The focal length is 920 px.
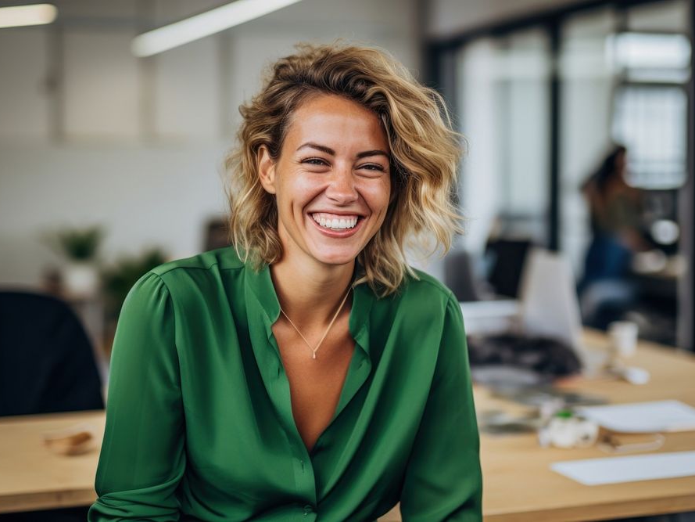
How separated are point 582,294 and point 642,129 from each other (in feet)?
3.50

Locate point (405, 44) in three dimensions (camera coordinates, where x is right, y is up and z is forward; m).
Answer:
(0.49, 1.84, 7.78)

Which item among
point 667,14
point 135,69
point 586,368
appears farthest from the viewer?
point 135,69

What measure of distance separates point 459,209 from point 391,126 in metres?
0.45

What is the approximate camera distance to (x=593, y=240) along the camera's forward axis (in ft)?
17.9

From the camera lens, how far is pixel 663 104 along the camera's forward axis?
16.1 feet

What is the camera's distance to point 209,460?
1603mm

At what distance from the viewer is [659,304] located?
16.6 feet

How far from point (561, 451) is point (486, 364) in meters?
0.83

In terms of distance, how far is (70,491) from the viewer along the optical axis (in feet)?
5.90

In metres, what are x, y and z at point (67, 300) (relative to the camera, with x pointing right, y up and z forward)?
(-1.95, -0.27, 6.36)

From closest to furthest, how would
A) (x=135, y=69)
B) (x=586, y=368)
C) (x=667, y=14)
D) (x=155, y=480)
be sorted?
(x=155, y=480)
(x=586, y=368)
(x=667, y=14)
(x=135, y=69)

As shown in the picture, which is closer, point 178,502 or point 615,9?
point 178,502

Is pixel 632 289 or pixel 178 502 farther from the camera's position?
pixel 632 289

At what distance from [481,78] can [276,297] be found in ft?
19.0

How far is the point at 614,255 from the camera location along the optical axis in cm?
526

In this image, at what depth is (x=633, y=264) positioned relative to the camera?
16.8 ft

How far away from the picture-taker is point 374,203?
1.67 meters

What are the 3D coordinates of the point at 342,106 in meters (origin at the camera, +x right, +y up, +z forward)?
(-0.01, 0.27, 1.63)

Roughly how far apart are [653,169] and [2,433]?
3.83 meters

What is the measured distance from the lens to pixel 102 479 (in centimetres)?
156

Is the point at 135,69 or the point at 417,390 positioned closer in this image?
the point at 417,390

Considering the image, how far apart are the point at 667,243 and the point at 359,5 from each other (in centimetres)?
370
